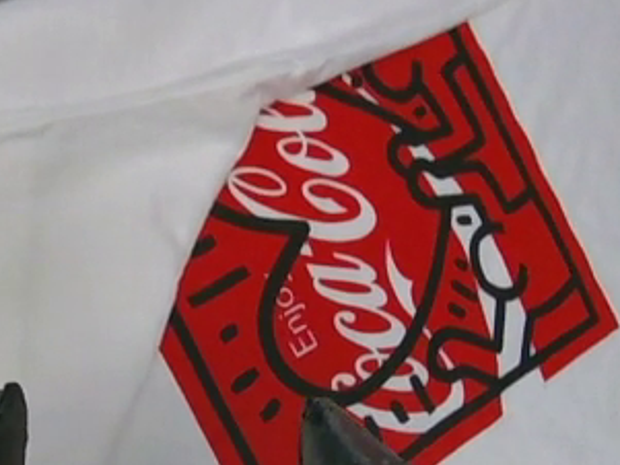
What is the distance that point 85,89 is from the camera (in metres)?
0.358

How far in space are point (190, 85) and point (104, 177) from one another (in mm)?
66

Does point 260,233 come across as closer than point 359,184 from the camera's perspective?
Yes

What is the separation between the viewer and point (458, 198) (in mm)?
451

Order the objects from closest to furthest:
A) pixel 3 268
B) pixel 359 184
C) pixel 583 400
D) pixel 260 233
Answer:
1. pixel 3 268
2. pixel 260 233
3. pixel 359 184
4. pixel 583 400

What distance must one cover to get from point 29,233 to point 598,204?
0.334m

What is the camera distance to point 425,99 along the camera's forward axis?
456 mm

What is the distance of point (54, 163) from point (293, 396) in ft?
0.492

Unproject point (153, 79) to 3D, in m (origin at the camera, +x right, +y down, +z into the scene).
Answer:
(-0.073, -0.071, 0.377)

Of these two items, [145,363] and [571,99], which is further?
[571,99]

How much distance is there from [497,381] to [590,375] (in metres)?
0.067

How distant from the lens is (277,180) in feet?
1.293

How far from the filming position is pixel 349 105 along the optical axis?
429 mm

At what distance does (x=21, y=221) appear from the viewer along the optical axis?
32.8 cm

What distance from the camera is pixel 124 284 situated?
34.3 centimetres

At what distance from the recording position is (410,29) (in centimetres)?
46.3

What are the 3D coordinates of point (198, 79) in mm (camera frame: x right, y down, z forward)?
(-53, -72, 389)

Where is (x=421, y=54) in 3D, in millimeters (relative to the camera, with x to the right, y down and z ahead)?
(59, -96, 463)

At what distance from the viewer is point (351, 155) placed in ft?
1.385

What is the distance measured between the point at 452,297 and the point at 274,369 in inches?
4.37

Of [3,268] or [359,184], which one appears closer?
[3,268]

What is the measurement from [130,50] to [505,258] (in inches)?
8.96

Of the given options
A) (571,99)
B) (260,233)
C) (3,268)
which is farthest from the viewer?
(571,99)
